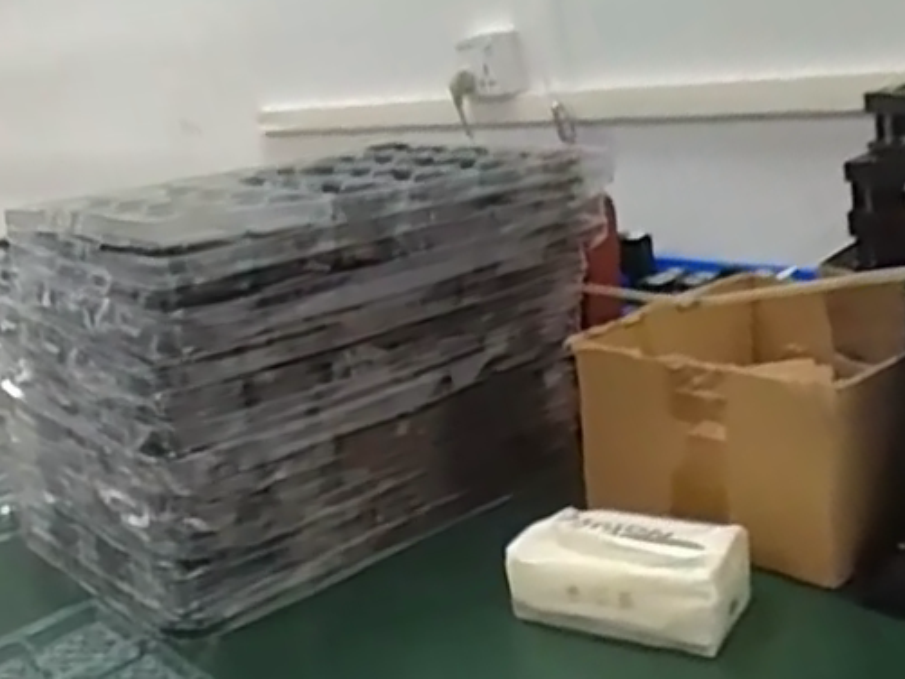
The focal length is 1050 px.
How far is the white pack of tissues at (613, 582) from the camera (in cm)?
71.0
